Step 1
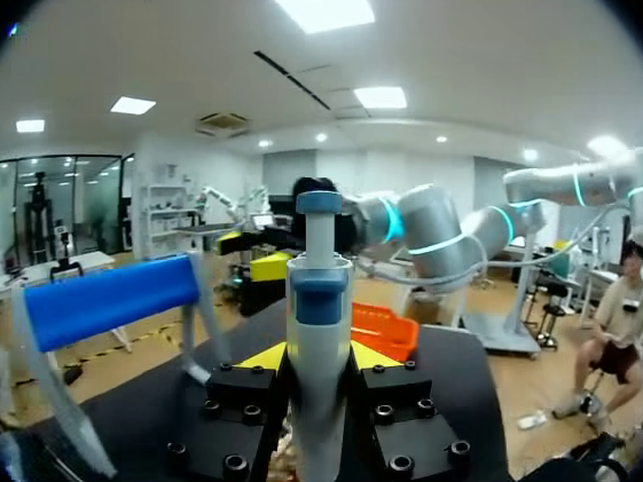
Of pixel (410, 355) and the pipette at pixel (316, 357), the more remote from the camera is pixel (410, 355).
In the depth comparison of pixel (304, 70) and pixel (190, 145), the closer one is pixel (304, 70).
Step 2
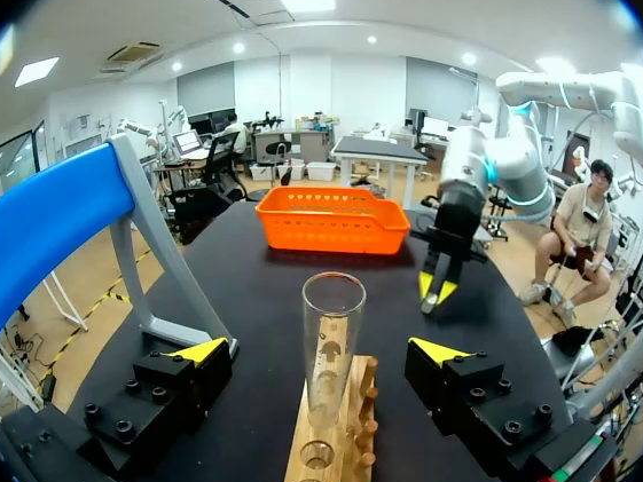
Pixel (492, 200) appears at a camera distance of 2.11 m.
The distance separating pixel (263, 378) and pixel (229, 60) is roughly 5.95 m.
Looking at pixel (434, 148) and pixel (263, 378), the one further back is pixel (434, 148).
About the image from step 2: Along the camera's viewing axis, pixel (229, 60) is 3.99 m out.
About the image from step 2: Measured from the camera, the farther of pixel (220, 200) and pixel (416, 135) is pixel (416, 135).
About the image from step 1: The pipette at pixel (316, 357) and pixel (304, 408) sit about 0.03 m from each other.
